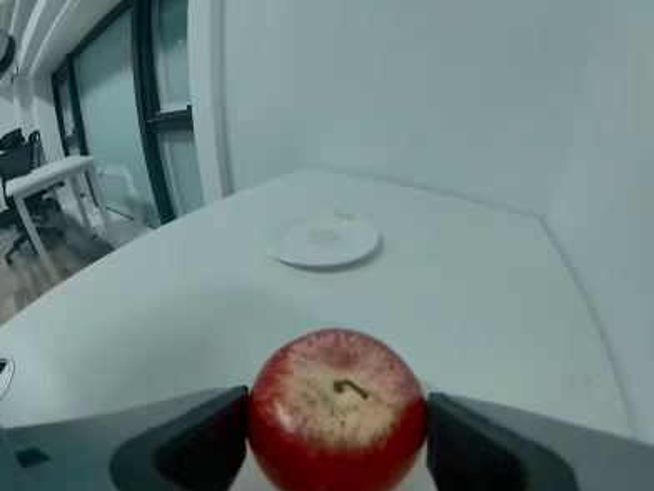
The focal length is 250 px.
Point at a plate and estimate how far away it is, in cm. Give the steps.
Location: (336, 239)
Edges: (271, 239), (379, 239)
Apparent span = 379 − 271 = 108 px
Actual span ≈ 14.0 cm
Distance from the camera = focal length × actual span ÷ apparent span = 250 × 14.0 ÷ 108 = 32.4 cm
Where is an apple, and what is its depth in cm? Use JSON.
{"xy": [336, 404], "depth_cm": 7.0}
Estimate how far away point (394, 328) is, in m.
0.212
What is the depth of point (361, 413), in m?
0.069
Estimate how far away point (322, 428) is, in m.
0.065
